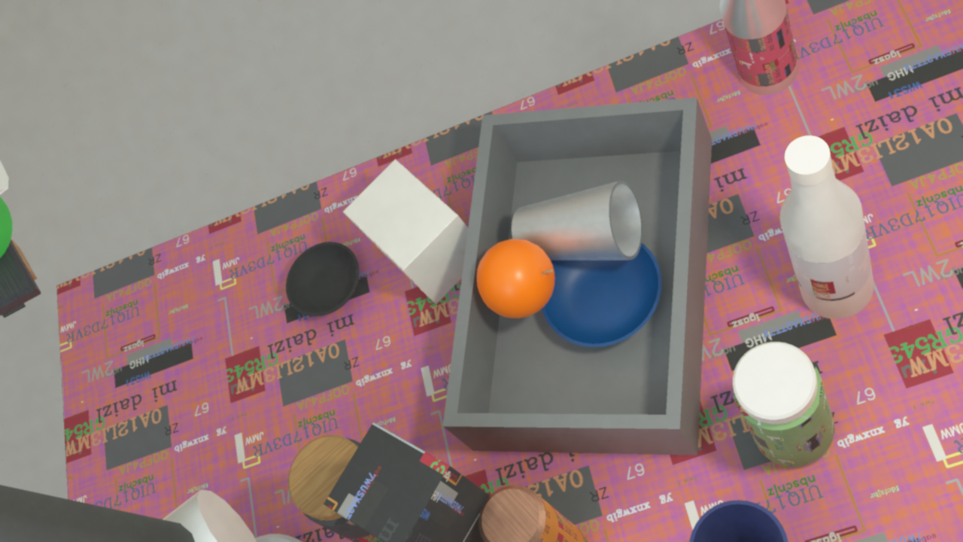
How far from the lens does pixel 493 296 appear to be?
104.4cm

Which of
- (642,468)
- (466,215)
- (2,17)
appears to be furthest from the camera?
(2,17)

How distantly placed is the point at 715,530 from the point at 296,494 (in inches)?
13.10

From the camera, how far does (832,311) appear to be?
101.7 centimetres

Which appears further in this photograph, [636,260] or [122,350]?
[122,350]

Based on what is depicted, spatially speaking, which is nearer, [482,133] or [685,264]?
[685,264]

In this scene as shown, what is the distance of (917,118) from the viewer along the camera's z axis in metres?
1.079

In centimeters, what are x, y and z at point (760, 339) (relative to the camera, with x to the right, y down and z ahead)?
(23.7, 5.8, 104.6)

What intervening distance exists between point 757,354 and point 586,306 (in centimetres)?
22.9

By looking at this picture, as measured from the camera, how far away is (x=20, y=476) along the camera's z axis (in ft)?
7.813

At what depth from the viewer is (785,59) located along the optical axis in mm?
1099

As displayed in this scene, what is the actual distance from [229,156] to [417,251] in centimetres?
151.9

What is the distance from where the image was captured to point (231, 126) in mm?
2563

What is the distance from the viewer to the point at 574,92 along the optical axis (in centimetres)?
121.3

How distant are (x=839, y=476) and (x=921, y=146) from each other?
0.988 ft

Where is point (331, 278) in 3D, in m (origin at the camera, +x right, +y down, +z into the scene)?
(-0.148, 0.008, 1.216)

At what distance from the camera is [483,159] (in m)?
1.125
